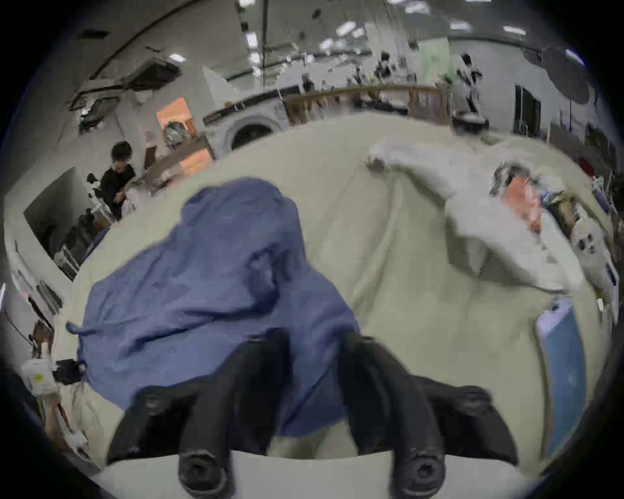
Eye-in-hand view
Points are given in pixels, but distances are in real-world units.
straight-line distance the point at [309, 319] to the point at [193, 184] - 61.5 cm.
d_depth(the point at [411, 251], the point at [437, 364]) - 6.2 cm.
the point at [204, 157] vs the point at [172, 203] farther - The point at [204, 157].
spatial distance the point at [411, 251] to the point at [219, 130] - 142.7 cm.
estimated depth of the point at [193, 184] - 52.2 cm.
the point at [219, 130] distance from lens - 102.6 cm.
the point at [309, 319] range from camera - 15.5 cm.
